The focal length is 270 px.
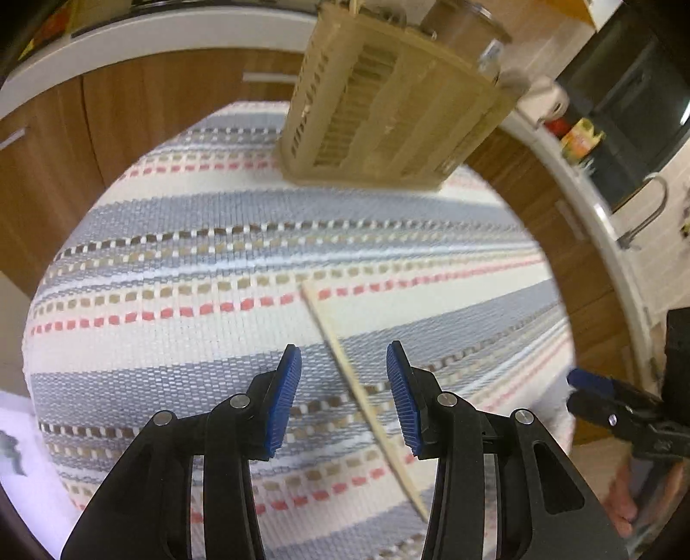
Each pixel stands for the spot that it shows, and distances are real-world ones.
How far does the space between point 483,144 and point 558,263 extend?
16.80 inches

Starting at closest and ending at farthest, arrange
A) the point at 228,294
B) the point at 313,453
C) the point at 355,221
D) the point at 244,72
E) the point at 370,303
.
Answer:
the point at 313,453 < the point at 228,294 < the point at 370,303 < the point at 355,221 < the point at 244,72

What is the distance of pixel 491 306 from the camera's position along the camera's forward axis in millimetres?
230

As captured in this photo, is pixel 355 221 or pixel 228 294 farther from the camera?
pixel 355 221

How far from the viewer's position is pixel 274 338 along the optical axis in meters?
0.150

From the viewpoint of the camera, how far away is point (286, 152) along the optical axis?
0.651 feet

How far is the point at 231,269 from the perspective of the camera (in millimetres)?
157

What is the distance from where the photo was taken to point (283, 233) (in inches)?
7.16

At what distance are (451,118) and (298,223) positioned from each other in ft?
0.495

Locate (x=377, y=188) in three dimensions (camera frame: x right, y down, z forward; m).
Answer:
(0.031, -0.092, 0.238)

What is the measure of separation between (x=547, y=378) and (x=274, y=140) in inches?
15.35

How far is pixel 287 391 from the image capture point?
3.67 inches

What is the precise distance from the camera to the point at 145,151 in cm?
27.0

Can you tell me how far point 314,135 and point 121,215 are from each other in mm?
155

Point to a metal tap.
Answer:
[655,217]

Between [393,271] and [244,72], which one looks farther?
[244,72]

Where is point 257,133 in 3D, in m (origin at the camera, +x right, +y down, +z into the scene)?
(-0.085, -0.149, 0.218)

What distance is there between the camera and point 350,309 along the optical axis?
17.5cm

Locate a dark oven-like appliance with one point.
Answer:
[629,95]

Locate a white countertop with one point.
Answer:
(172, 39)
